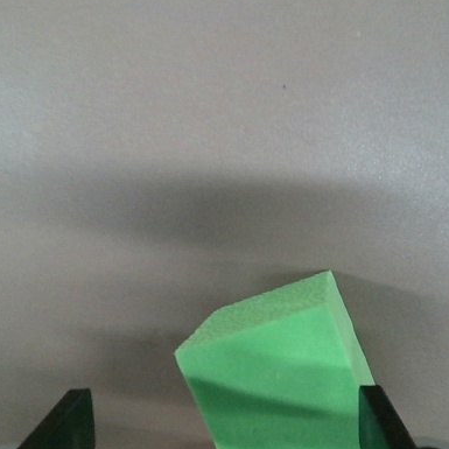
Input: left or right for the bright green foam cube at pixel (273, 366)
Output: Right.
Input: From the camera, how far is the bright green foam cube at pixel (273, 366)? A rough figure will do.
Output: 15 centimeters.
